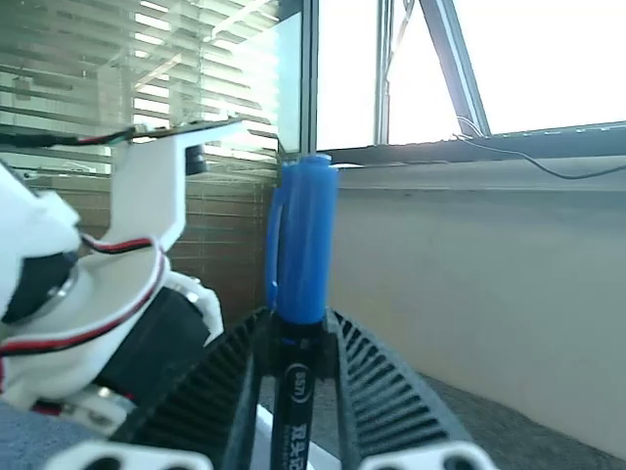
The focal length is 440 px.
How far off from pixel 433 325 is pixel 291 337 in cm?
54.7

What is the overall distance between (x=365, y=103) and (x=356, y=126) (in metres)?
0.045

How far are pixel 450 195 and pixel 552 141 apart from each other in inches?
6.10

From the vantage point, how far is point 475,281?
573mm

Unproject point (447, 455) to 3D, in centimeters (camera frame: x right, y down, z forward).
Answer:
(2.1, 3.8, 7.6)

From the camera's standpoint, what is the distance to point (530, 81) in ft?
2.035

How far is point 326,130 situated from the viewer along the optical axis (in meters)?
0.898

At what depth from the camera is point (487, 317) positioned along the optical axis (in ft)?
1.831

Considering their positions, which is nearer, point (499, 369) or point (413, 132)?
point (499, 369)

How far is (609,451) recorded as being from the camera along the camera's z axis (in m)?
0.455

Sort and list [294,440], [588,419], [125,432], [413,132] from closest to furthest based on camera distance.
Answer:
[125,432], [294,440], [588,419], [413,132]

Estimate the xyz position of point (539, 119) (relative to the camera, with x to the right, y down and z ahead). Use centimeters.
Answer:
(29.9, -16.1, 61.8)

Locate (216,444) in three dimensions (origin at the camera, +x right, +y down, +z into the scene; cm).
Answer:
(-2.0, 3.8, 8.0)

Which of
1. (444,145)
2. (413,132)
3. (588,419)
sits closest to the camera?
(588,419)

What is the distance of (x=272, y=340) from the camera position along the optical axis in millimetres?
113

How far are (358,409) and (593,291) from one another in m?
0.471

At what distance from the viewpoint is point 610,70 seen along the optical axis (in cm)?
53.8

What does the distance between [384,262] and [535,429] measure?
300 mm

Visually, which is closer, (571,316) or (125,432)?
(125,432)

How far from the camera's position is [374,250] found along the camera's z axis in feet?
2.339

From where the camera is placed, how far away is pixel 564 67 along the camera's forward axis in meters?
0.580

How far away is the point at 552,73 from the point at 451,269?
11.61 inches

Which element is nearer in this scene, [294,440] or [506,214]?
[294,440]
